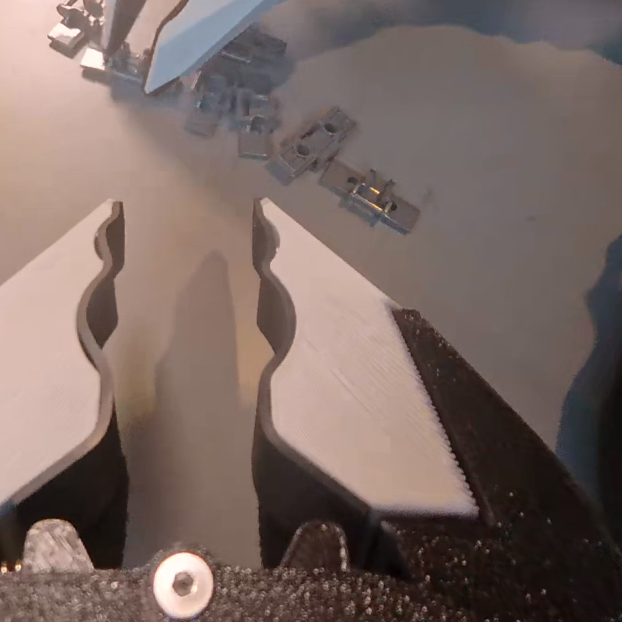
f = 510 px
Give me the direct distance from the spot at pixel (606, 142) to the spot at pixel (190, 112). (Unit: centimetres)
~18.3 cm
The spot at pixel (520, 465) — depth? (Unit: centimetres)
~7.9 cm
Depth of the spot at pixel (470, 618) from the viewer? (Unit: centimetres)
~5.8 cm
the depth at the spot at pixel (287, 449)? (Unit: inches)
~2.9 in
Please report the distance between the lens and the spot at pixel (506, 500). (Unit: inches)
~2.9 in
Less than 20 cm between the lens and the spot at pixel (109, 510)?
Yep
